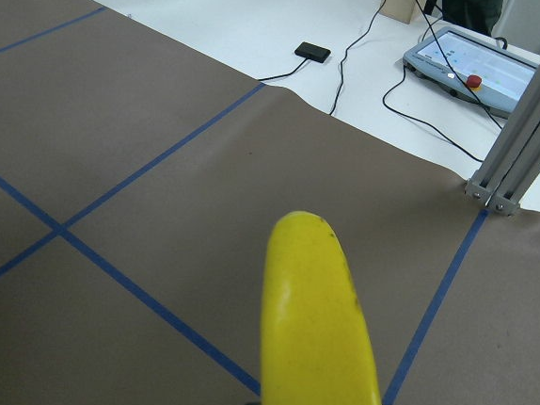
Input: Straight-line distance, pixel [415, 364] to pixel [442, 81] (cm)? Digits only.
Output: 68.6
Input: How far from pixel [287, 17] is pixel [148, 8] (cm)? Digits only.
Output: 35.5
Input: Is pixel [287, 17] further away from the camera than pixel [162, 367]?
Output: Yes
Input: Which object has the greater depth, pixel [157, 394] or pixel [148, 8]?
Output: pixel [148, 8]
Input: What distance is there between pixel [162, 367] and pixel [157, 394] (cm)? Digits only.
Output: 2.4
